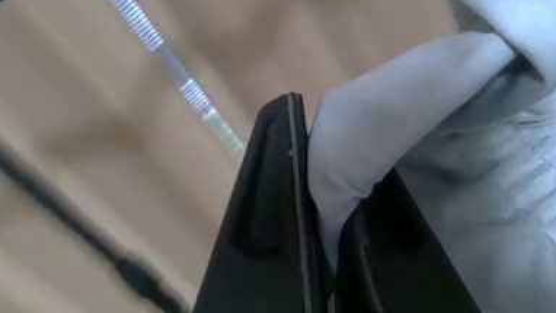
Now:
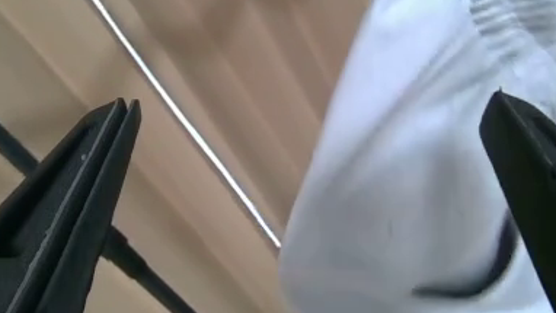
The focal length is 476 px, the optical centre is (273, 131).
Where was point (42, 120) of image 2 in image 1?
[80, 135]
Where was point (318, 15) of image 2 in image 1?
[375, 17]
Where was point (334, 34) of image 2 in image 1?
[392, 37]
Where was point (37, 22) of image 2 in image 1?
[70, 35]
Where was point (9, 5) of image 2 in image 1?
[41, 17]
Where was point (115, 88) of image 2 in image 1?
[154, 101]
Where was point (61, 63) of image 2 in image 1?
[97, 77]
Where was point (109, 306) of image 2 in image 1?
out of view
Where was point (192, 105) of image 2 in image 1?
[237, 117]
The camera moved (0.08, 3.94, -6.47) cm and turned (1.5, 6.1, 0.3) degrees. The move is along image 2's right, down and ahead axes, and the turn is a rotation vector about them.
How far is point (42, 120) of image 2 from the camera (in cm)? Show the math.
Same point in image 1: (80, 135)
Lens distortion: small
Corrected for the turn = (80, 135) rotated by (-1.5, -6.1, -0.3) degrees = (18, 149)
Parallax in y = 149 - 120 = 29 px
Pixels from centre = 149 - 131 = 18 px
Depth = (focal length · move down - pixels from centre · move ahead) / parallax = (476 · 3.94 - 18 · (-6.47)) / 29 = (1875.44 - (-116.46)) / 29 = 1991.9 / 29 = 68.7 cm
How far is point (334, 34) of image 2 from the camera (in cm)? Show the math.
Same point in image 1: (392, 37)
Lens distortion: small
Corrected for the turn = (392, 37) rotated by (-1.5, -6.1, -0.3) degrees = (338, 51)
Parallax in y = 51 - 34 = 17 px
Pixels from centre = 51 - 131 = -80 px
Depth = (focal length · move down - pixels from centre · move ahead) / parallax = (476 · 3.94 - (-80) · (-6.47)) / 17 = (1875.44 - 517.6) / 17 = 1357.84 / 17 = 79.9 cm
